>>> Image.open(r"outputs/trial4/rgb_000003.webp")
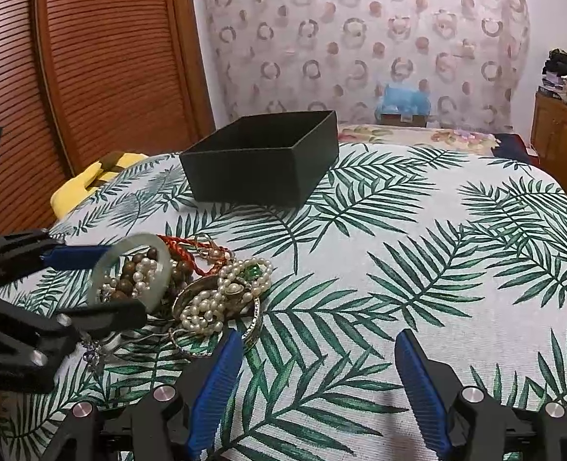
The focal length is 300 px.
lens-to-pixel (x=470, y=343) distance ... 5 in
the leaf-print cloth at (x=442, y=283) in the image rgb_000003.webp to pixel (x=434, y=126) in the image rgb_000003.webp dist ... 82 in
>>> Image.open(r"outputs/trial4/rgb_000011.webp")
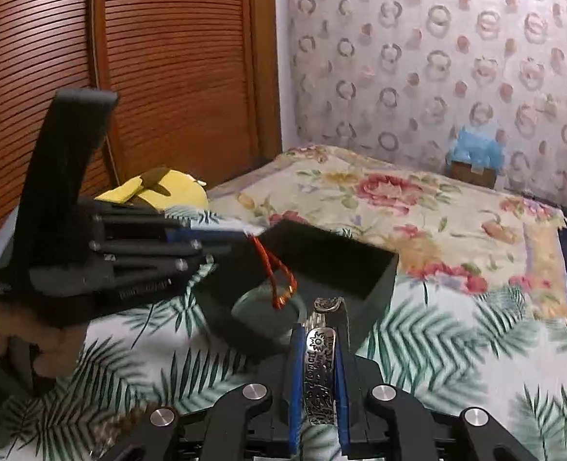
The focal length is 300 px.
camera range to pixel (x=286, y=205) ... 41 in
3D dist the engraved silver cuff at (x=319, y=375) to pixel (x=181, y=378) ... 7 in
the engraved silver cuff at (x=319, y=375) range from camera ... 4 in
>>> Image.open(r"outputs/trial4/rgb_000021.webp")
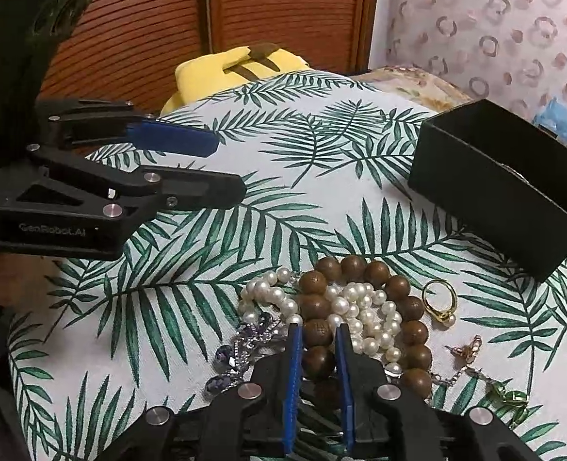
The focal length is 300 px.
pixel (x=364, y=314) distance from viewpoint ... 5 in
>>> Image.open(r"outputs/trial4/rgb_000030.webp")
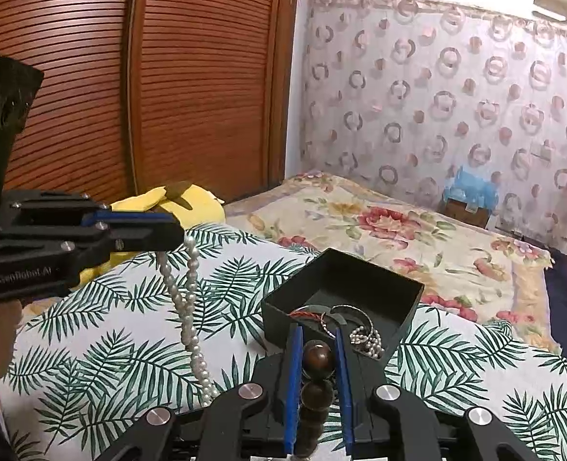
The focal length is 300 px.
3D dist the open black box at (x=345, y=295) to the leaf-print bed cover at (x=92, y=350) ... 13 in
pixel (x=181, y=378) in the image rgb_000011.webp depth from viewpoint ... 9 in
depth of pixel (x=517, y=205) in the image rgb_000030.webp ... 61 in
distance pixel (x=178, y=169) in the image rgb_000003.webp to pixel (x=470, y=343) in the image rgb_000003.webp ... 17 in
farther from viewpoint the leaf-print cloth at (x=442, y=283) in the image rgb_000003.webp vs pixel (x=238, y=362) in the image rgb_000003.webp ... The leaf-print cloth at (x=442, y=283) in the image rgb_000003.webp
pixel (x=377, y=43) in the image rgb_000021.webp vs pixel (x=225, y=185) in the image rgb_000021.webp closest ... Pixel (x=225, y=185) in the image rgb_000021.webp
